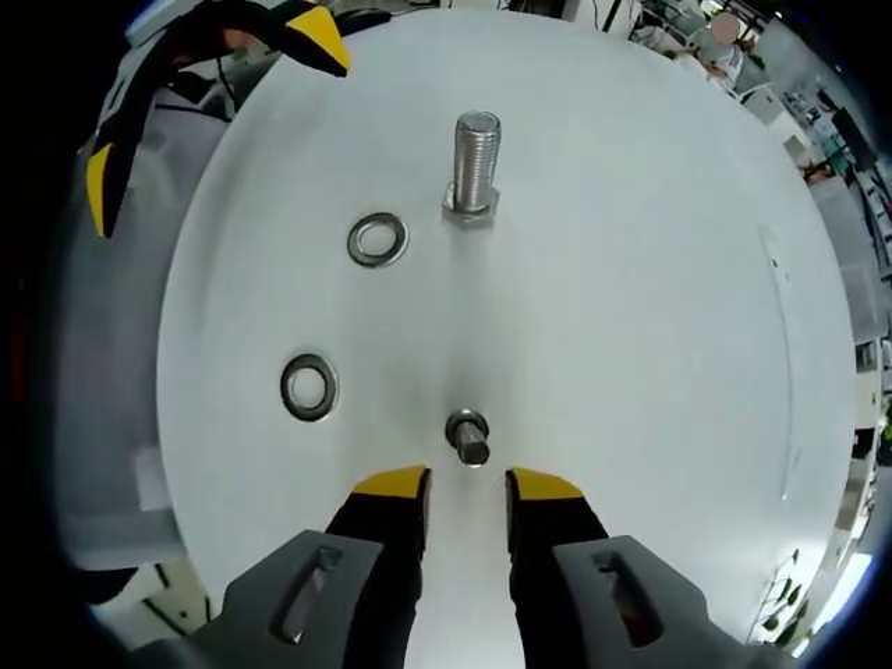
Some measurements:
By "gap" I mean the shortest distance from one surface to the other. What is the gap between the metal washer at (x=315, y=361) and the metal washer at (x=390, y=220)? approximately 5 centimetres
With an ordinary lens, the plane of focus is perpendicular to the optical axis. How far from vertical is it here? approximately 79 deg
